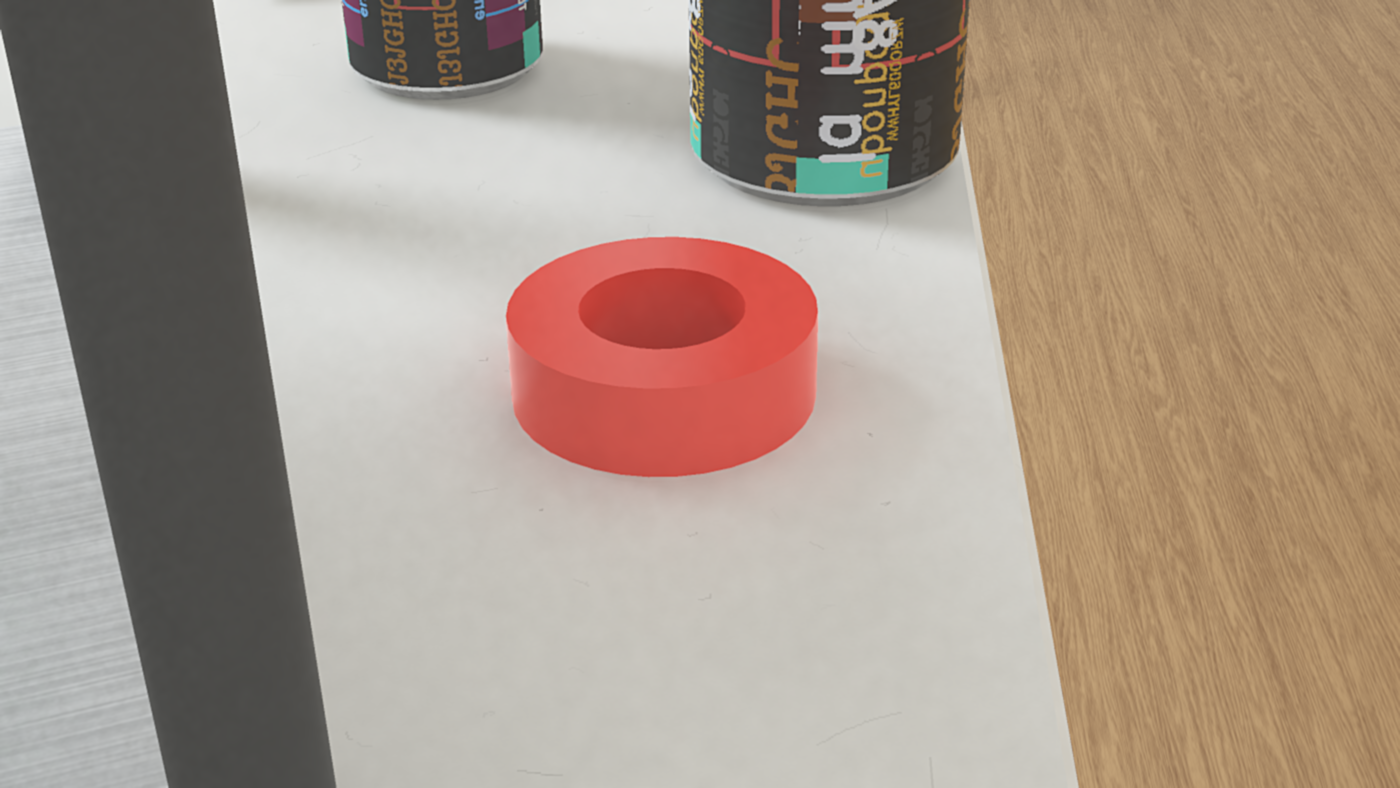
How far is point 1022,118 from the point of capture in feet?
7.74

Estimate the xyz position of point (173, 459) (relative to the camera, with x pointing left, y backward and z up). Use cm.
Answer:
(5.6, -19.6, -0.7)

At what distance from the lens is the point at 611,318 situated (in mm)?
365

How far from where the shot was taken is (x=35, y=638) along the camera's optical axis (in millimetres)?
277

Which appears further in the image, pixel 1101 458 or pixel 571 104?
pixel 1101 458

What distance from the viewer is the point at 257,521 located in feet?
0.67

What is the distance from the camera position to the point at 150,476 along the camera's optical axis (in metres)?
0.20

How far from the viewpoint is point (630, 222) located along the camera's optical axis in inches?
16.70

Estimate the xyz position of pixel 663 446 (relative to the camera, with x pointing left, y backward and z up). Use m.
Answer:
(0.007, -0.332, -0.009)

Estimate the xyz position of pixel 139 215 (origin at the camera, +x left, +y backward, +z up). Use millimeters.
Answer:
(55, -181, 18)

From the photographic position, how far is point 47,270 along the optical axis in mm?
378

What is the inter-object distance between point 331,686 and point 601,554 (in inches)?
2.08

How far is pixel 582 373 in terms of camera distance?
12.99 inches

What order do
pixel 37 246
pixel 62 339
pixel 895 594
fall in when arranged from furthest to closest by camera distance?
pixel 37 246 → pixel 62 339 → pixel 895 594

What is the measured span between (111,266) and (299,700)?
0.06 m

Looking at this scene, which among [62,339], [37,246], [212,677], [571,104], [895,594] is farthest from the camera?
[571,104]

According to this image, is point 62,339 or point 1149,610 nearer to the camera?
point 62,339

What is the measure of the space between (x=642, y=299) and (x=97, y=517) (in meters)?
0.12

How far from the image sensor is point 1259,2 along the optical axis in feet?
8.90

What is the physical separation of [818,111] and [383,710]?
188 millimetres

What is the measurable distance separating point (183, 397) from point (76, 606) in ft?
0.34

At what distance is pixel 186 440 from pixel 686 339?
185 mm
